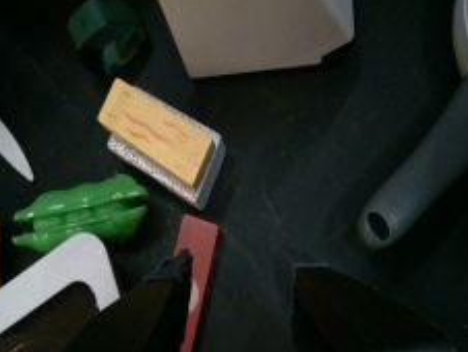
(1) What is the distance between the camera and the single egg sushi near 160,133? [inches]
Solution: ~7.9 in
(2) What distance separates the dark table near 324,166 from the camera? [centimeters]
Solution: ~20.5 cm
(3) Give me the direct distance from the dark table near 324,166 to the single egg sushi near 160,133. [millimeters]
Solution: ~103 mm
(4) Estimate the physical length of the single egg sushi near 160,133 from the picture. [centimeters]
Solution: ~8.2 cm
